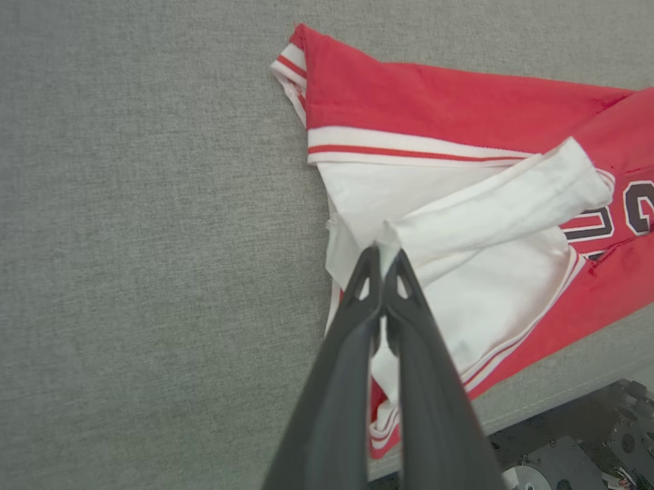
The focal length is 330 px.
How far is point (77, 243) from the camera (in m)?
0.133
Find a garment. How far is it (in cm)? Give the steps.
Location: (545, 154)
Endpoints: (499, 381), (542, 80)
Apparent span = sqrt((542 - 499)^2 + (381 - 80)^2) = 304 px
True span ≈ 19.5 cm
Distance = focal length * true span / apparent span = 330 * 19.5 / 304 = 21.2 cm
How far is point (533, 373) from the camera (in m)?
0.198
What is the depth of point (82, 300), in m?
0.131
